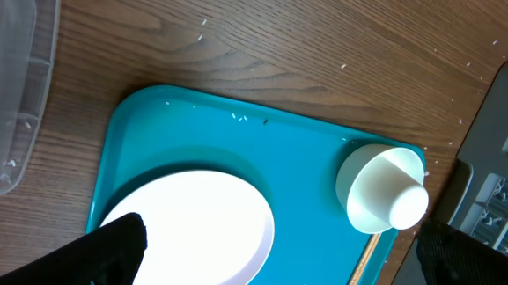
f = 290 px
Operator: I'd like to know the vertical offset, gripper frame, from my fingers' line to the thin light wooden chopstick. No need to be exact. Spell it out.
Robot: Down by thirteen inches
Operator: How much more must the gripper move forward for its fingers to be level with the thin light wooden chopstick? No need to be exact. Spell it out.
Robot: Nine inches
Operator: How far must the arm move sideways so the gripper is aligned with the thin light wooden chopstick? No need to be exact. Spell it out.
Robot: Right by five inches
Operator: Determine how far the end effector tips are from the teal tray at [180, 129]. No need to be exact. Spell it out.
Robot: Eight inches
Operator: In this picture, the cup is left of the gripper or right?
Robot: Right
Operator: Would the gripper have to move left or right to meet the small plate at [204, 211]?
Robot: Left
